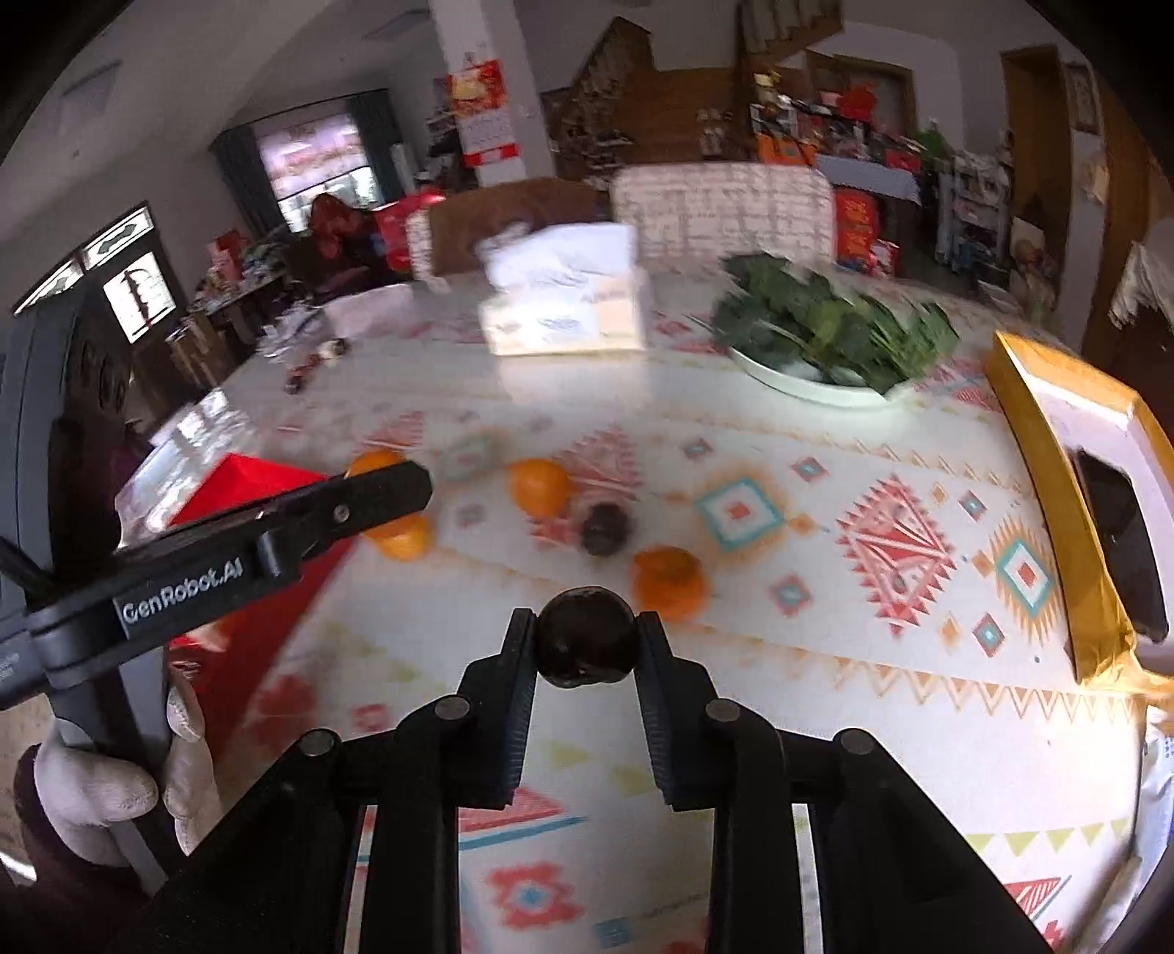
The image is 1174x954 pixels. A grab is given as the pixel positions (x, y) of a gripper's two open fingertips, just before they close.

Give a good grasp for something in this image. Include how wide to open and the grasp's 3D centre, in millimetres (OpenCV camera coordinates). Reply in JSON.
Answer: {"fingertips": [[497, 502], [597, 506]], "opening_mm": 60, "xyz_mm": [-19, -2, 250]}

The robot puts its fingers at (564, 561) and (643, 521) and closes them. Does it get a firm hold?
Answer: Yes

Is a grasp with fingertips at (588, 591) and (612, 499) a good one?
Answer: Yes

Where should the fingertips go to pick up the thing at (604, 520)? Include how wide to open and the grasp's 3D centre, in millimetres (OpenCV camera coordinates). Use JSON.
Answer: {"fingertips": [[563, 553], [648, 532]], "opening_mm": 44, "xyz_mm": [13, 18, 226]}

